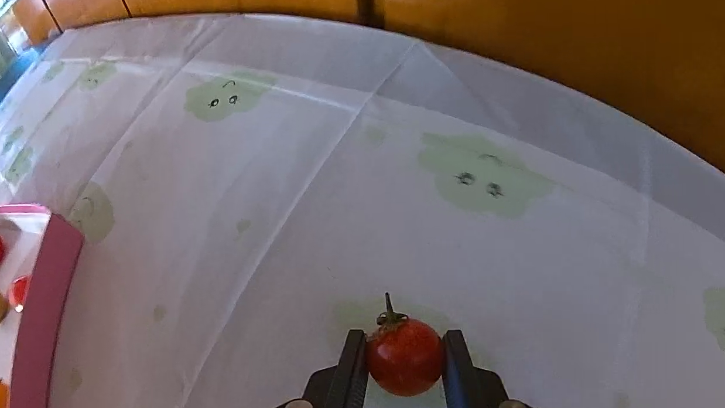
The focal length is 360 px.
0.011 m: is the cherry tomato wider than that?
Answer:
Yes.
